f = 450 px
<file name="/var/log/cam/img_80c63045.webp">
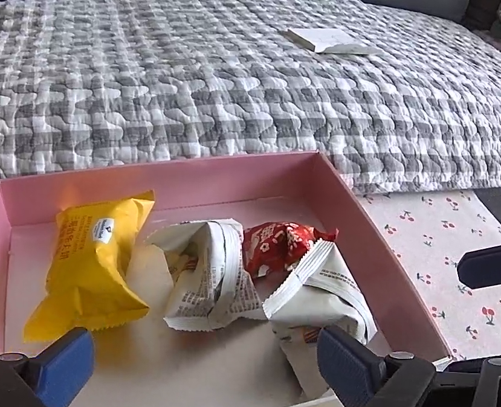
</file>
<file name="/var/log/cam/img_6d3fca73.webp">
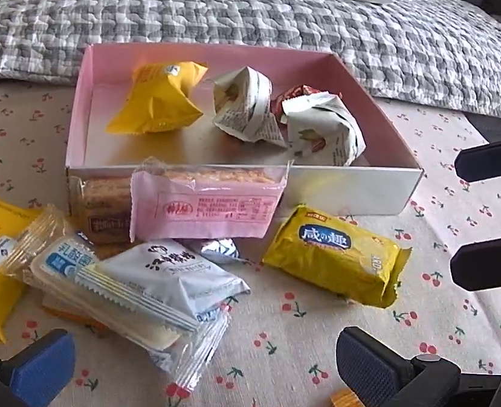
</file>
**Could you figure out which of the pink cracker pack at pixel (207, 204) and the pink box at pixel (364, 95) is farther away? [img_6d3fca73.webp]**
pink box

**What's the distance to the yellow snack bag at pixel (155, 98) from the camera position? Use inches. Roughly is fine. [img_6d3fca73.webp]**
13

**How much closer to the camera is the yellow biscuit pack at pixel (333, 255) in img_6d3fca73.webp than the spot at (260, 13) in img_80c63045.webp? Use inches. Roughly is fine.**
13

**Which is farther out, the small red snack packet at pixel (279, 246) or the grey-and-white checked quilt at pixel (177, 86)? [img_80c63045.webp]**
grey-and-white checked quilt

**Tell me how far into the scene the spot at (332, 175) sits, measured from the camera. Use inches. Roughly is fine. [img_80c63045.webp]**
13

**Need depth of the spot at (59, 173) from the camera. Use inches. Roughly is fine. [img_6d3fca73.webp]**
13

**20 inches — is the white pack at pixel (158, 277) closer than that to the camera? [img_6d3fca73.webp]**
Yes.

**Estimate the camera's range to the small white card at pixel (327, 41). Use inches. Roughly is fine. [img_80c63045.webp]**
19

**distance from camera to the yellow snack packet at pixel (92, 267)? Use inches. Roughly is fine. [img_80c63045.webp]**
9

